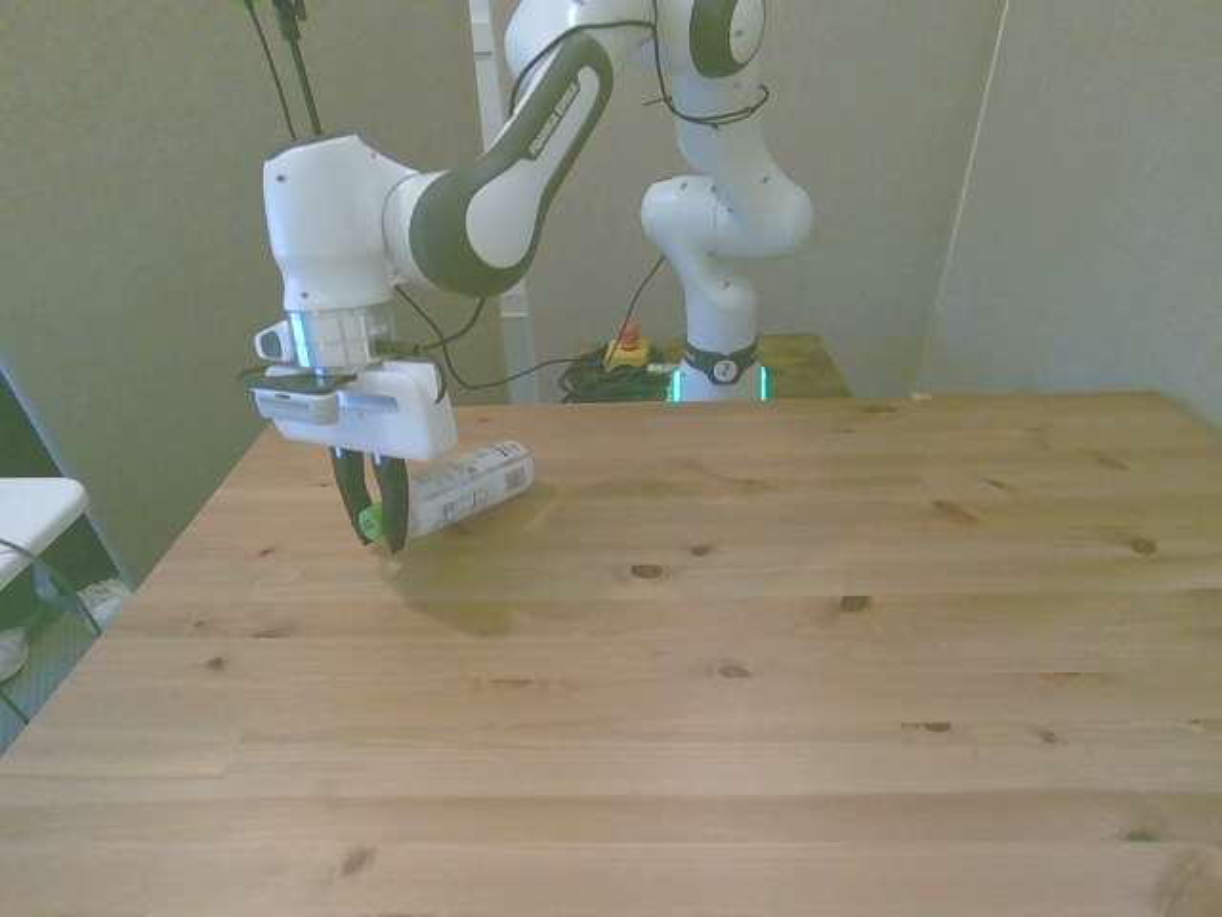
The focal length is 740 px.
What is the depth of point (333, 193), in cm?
56.4
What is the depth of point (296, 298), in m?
0.589
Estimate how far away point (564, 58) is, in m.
0.610
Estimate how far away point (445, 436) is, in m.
0.619
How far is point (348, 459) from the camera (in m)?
0.678
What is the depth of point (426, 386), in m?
0.600
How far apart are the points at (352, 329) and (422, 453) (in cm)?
11.4
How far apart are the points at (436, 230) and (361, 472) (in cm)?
25.2
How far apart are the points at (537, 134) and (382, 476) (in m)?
0.316
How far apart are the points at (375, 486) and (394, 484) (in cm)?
1.7
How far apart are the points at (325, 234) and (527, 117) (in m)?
0.183
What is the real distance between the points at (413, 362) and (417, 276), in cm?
7.3
